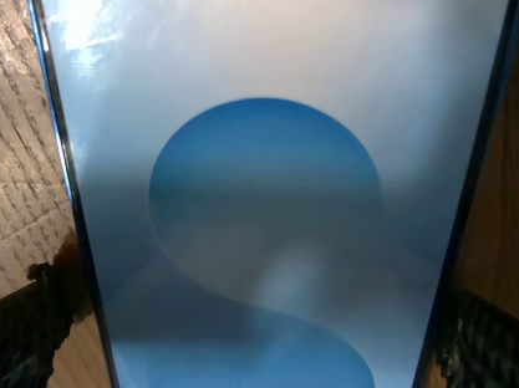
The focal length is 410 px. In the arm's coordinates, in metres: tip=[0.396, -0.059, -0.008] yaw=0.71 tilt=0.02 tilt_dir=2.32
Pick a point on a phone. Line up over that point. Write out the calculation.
Phone: at (275, 71)
Going straight down, the gripper lands at: (247, 307)
Offset right in the picture: about 0.005 m
Offset up in the picture: about 0.056 m
Picture right, in the arm's axes = (cos(yaw), sin(yaw)) = (cos(0.71), sin(0.71)) = (0.758, 0.652)
Picture up, in the arm's axes = (-sin(yaw), cos(yaw)) = (-0.652, 0.758)
Move = offset right * picture right + offset up * picture up = 0.005 * (0.758, 0.652) + 0.056 * (-0.652, 0.758) = (-0.033, 0.046) m
Target = tip + move = (0.396, -0.059) + (-0.033, 0.046) = (0.363, -0.013) m
Length of the move = sqrt((-0.033)^2 + 0.046^2) = 0.057 m
Lined up already (within 0.02 m)? 0.057 >= 0.02, so no
